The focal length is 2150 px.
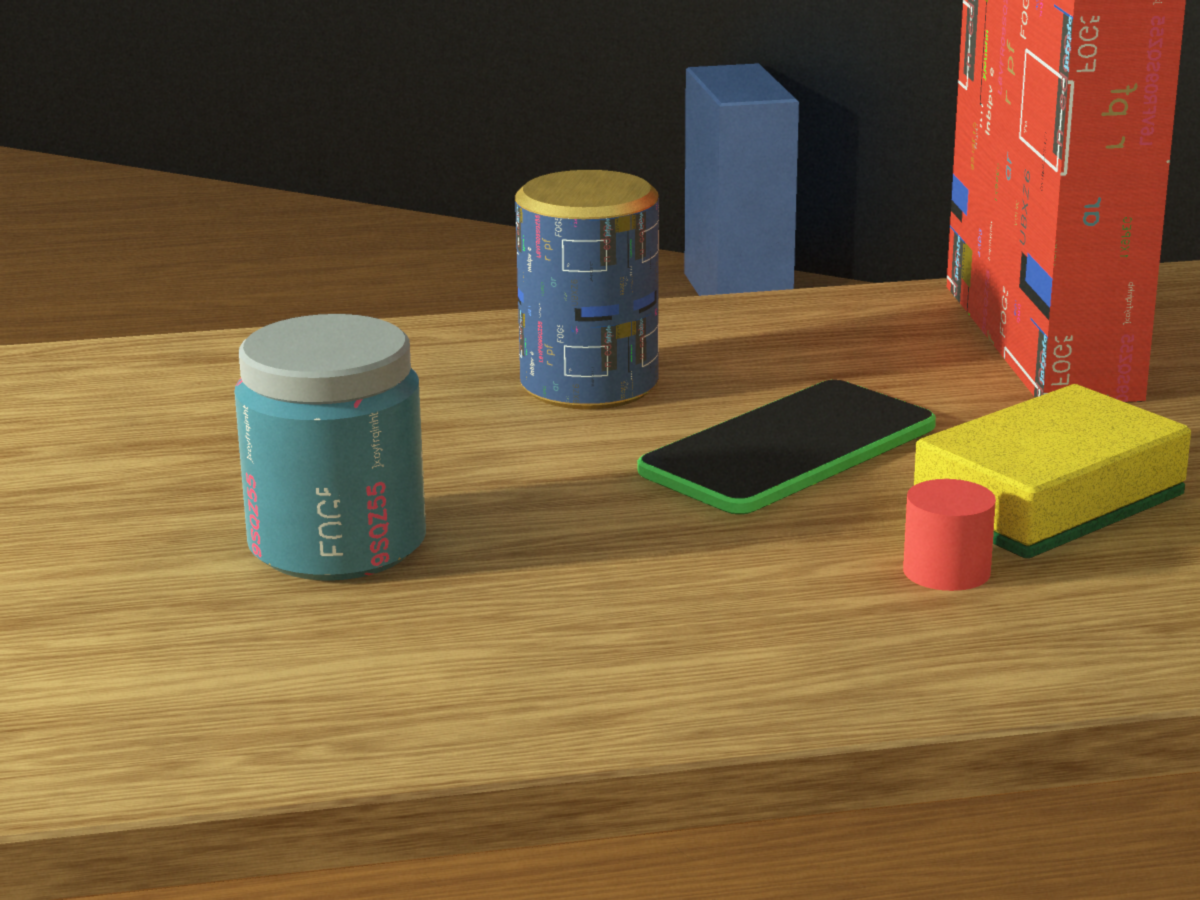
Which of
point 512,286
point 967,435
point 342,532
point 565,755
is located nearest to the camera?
point 565,755

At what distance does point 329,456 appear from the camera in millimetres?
917

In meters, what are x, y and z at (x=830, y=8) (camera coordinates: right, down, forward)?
(0.371, -0.711, 3.460)

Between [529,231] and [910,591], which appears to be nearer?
[910,591]

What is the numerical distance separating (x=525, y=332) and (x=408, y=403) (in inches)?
7.81

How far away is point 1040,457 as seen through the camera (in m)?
0.976

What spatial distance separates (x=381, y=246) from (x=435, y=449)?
2.767m

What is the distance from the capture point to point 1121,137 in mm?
1064

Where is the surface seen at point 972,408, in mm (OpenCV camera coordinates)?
(194, -22, 1119)

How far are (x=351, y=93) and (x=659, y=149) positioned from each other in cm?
63.4

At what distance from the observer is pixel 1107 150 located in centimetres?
106.6

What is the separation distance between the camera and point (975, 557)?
92.9 centimetres

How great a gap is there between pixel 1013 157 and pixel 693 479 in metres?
0.273

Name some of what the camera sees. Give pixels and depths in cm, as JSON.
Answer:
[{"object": "can", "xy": [588, 288], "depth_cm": 109.2}, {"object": "sponge", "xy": [1061, 465], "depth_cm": 96.8}]

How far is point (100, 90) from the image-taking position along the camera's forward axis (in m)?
4.246

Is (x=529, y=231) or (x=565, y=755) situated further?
(x=529, y=231)

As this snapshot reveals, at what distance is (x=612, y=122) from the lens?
3726 mm

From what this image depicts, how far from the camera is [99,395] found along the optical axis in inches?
45.18
